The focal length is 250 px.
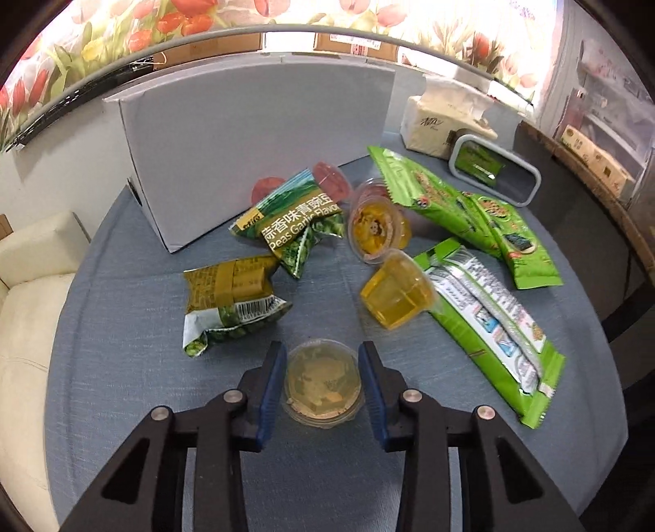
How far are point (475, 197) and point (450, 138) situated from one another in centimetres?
12.6

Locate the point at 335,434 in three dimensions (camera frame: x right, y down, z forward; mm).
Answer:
(6, 75, 109)

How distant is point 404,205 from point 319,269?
0.07m

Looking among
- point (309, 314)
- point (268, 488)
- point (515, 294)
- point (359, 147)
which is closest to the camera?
point (268, 488)

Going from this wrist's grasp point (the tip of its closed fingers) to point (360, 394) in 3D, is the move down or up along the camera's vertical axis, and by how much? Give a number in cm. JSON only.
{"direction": "down", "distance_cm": 2.2}

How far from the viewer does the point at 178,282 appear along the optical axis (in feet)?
0.50

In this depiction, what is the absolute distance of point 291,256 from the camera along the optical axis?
5.96 inches

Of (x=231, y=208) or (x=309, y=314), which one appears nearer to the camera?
(x=309, y=314)

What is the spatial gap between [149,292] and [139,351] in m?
0.04

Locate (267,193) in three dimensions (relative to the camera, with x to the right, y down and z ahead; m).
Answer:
(-0.042, -0.067, 0.176)

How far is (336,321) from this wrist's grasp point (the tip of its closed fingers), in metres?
0.02

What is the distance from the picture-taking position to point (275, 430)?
10.8cm

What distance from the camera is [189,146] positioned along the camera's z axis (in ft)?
0.40

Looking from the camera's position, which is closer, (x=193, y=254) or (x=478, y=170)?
(x=193, y=254)

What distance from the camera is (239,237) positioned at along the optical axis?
18.2cm

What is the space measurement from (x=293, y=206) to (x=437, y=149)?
285 mm

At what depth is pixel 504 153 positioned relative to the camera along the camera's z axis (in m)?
0.23

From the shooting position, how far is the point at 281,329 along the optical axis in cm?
14.1

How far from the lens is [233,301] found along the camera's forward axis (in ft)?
0.40

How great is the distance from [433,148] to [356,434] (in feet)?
1.21

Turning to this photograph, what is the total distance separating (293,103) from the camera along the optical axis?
0.519 ft

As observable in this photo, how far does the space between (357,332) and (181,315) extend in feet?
0.36

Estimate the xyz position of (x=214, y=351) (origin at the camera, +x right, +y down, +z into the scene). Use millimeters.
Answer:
(-61, 39, 128)

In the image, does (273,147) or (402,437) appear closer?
(402,437)

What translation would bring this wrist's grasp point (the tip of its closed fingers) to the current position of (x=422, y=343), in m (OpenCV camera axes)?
(0.061, 0.002, 0.013)

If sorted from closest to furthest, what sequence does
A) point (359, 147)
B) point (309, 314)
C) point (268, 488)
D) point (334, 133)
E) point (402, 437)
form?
point (402, 437)
point (268, 488)
point (309, 314)
point (334, 133)
point (359, 147)

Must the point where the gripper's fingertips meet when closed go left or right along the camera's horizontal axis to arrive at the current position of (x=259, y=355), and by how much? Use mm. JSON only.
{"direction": "left", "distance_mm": 35}
